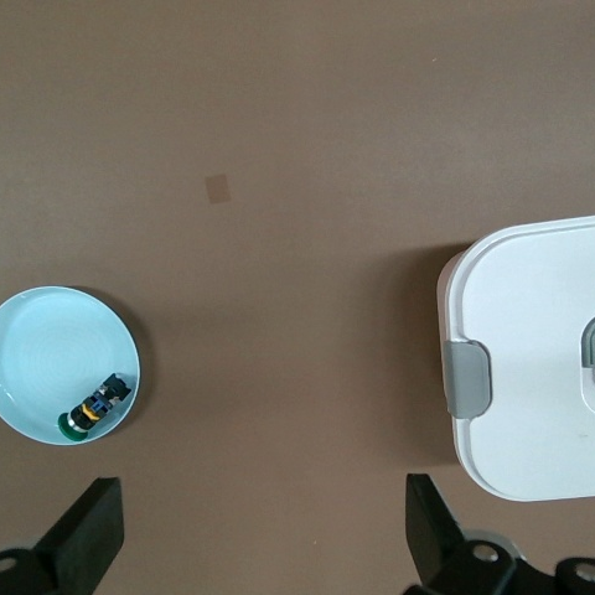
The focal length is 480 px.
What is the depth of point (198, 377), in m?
0.556
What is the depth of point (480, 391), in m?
0.392
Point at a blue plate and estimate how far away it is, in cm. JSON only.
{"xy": [35, 360], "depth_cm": 55.6}
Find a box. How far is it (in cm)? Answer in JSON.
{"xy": [567, 348], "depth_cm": 38.7}
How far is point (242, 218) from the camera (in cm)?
52.9
